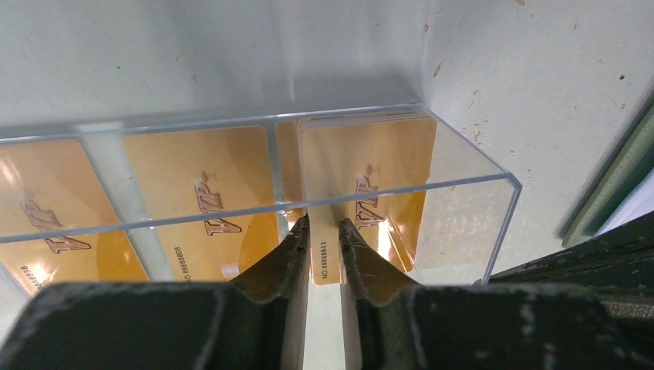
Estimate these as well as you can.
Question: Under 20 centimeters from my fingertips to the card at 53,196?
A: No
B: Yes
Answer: B: Yes

